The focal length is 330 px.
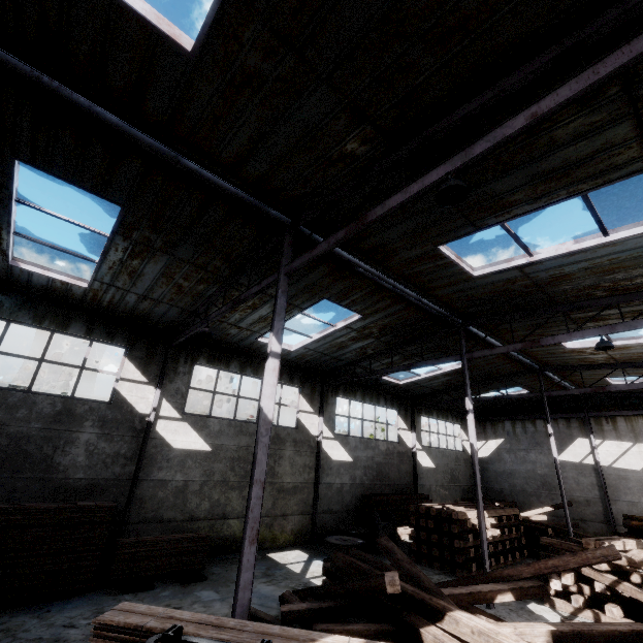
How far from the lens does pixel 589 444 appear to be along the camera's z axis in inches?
819

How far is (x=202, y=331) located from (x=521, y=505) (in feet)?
80.8

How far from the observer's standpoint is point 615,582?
8752mm

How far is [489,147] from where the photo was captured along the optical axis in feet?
13.4

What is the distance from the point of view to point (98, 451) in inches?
427

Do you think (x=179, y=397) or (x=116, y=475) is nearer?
(x=116, y=475)

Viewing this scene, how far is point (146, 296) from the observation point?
36.2 feet

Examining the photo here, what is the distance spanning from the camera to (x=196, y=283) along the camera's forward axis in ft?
33.9

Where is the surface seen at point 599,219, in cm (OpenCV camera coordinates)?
(556, -205, 656)

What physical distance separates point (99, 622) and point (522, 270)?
1006 centimetres

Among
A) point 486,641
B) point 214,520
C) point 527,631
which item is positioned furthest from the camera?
point 214,520

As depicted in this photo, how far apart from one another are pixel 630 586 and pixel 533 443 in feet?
53.6

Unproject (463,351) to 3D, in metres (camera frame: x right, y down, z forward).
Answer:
(5.23, 1.10, 12.10)

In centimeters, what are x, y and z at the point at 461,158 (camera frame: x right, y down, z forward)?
(188, -218, 440)

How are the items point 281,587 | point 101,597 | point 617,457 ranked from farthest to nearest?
point 617,457 → point 281,587 → point 101,597

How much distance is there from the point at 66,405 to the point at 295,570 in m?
9.35

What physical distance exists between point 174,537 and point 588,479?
23.6 m

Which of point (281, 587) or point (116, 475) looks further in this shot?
point (116, 475)

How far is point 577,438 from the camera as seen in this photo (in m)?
21.3

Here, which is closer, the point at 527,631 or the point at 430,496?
the point at 527,631

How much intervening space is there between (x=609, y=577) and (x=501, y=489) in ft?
54.4

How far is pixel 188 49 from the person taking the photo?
4505mm

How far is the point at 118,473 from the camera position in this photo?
36.3ft
